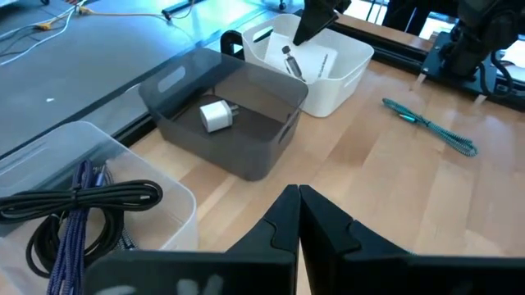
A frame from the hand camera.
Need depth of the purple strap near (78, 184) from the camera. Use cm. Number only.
29.3

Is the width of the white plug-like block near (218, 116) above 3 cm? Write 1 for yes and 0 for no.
1

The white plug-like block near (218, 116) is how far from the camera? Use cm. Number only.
38.5

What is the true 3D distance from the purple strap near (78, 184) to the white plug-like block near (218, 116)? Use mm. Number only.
189

